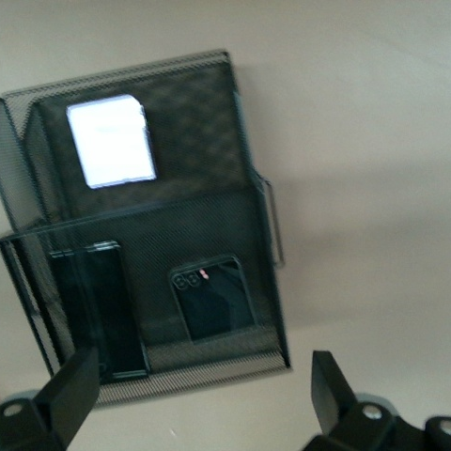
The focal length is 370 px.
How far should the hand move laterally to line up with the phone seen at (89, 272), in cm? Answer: left by 13.1
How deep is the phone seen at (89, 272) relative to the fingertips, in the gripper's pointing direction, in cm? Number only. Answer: 20.3
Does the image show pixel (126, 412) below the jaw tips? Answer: yes
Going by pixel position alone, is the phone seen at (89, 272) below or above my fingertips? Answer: above
